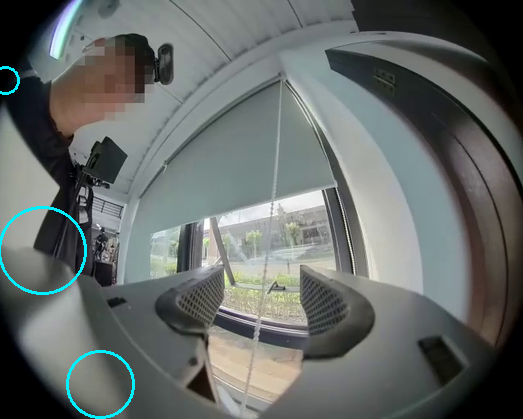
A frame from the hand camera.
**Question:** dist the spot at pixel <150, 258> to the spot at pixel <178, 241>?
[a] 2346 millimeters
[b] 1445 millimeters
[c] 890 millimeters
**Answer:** c

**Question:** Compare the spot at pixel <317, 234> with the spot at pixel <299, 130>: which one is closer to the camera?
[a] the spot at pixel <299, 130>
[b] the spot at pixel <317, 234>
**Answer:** a

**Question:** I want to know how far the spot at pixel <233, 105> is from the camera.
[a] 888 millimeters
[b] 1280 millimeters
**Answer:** a

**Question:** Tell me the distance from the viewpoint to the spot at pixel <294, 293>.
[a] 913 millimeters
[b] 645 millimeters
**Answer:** b

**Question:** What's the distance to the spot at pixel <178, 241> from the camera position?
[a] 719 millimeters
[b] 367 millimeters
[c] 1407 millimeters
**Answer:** a

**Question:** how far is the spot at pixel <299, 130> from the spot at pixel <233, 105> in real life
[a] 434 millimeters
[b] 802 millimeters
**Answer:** b

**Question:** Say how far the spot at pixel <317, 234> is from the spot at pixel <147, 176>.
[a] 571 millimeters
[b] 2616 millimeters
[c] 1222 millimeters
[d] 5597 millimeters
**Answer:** b

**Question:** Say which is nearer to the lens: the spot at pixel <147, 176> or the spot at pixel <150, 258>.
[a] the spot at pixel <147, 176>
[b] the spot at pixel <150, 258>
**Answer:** b

